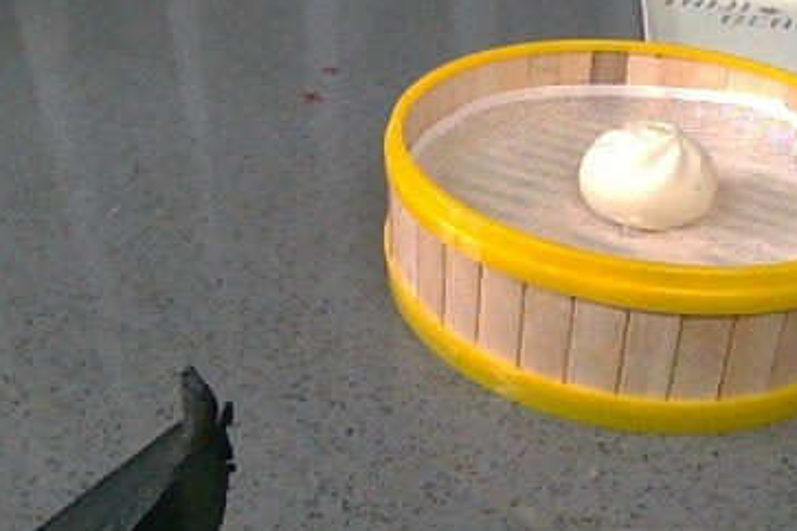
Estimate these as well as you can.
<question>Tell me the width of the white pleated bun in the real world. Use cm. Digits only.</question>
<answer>5.7</answer>
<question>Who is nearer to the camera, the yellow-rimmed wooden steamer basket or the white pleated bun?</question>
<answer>yellow-rimmed wooden steamer basket</answer>
